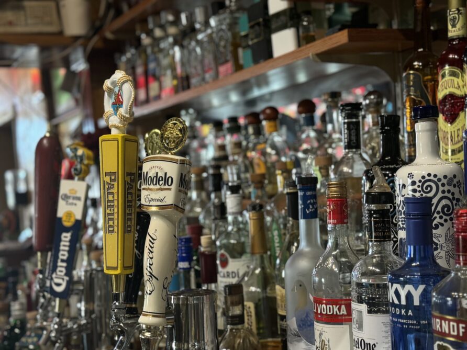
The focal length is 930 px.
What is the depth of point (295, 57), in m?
1.782
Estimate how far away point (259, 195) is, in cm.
194.4
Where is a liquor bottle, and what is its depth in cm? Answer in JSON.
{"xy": [283, 260], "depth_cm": 174.0}
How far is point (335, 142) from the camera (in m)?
1.997
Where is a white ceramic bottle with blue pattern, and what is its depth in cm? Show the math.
Position in the image: (431, 185)
Edge pixels: (422, 106), (440, 264)
Size in the image = √((440 - 422)² + (264 - 106)²) = 159 px
Physical size ≈ 22.3 cm
Distance = focal length · physical size / size in the image = 930 · 22.3 / 159 = 130.4 cm
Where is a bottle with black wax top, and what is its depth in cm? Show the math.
Position in the image: (387, 166)
Edge pixels: (388, 114), (393, 252)
Size in the image = √((393 - 388)² + (252 - 114)²) = 138 px
Physical size ≈ 22.0 cm
Distance = focal length · physical size / size in the image = 930 · 22.0 / 138 = 148.3 cm
